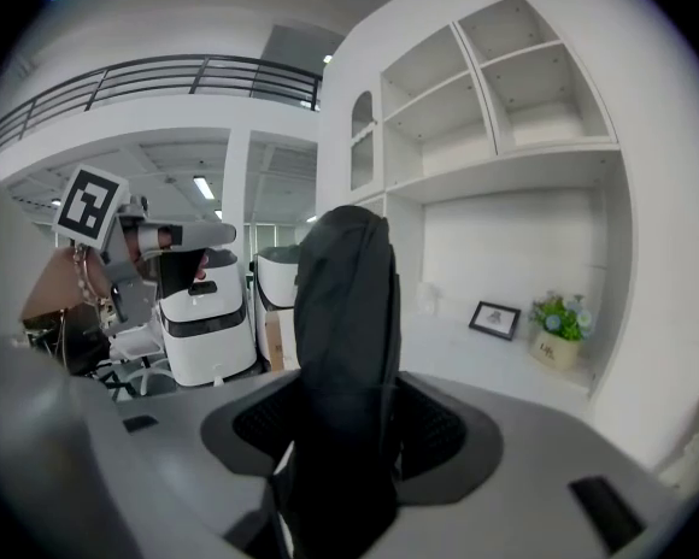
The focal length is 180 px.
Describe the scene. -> A fisheye view shows a white shelving unit on the right, with a small dark picture frame and a pot of blue flowers on its lower surface. A black, fabric-like object stands upright in the middle foreground. On the left, an arm is near a grey device with a black and white square marker, with white machines and a railed balcony beyond.
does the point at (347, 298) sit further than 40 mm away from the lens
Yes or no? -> yes
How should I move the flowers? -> Hold the pot, keep it upright.
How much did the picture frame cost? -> The photo can't tell me its price.
